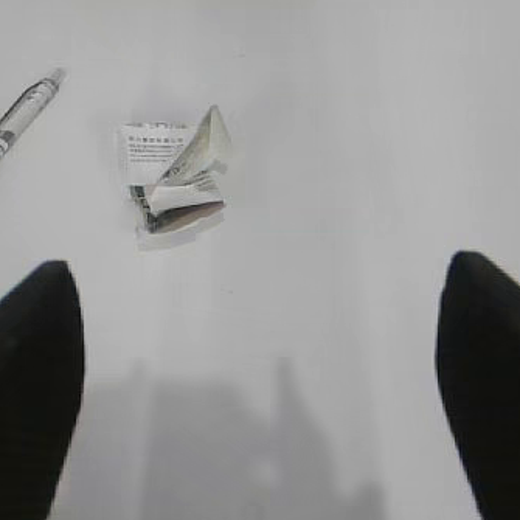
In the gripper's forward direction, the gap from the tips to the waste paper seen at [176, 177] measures 25cm.
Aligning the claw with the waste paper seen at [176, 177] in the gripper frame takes 4cm left and 10cm down.
